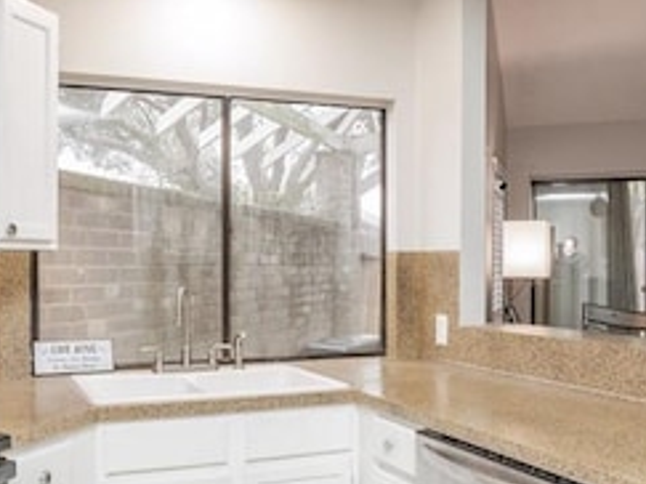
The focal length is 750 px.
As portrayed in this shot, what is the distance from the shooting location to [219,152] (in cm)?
305

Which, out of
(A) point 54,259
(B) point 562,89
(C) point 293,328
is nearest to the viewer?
(A) point 54,259

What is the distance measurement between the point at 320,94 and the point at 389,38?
407 mm

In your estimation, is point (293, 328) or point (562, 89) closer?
point (293, 328)

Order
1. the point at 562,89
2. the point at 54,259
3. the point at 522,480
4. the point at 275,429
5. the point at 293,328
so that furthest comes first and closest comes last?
the point at 562,89, the point at 293,328, the point at 54,259, the point at 275,429, the point at 522,480

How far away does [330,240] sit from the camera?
329cm

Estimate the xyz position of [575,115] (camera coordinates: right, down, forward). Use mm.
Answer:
(2005, -1006, 6321)

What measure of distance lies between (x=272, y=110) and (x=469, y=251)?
1.00 metres

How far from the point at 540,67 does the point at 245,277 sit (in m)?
3.56

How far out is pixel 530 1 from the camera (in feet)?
14.8

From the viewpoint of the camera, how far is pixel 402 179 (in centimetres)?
333

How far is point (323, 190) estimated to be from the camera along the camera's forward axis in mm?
3290

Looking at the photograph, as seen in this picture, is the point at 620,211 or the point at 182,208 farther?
the point at 620,211

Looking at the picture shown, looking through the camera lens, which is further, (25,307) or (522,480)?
(25,307)

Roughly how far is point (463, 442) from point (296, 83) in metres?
1.71

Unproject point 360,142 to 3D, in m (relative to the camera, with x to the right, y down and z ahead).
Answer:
(0.15, -0.43, 3.37)

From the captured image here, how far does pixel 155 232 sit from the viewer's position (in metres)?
2.90

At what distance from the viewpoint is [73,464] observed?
194 centimetres

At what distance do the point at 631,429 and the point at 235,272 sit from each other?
164 centimetres

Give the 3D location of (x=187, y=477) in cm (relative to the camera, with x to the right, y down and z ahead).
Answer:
(-40, 69, 213)

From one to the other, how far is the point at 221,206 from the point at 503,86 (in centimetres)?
372

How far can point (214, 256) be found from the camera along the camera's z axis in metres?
3.00

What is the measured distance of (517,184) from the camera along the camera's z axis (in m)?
6.66
